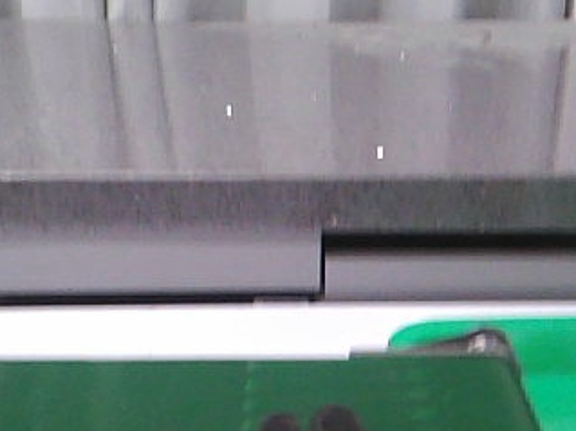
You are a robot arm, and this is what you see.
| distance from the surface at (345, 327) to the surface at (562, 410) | 14.8 cm |
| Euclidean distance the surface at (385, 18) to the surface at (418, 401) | 86.9 cm |
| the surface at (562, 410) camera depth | 48.2 cm |
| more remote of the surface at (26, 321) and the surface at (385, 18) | The surface at (385, 18) |
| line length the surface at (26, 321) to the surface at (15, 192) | 8.7 cm |
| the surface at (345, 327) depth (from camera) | 57.3 cm |
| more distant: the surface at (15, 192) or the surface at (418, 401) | The surface at (15, 192) |
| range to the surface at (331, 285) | 60.7 cm |
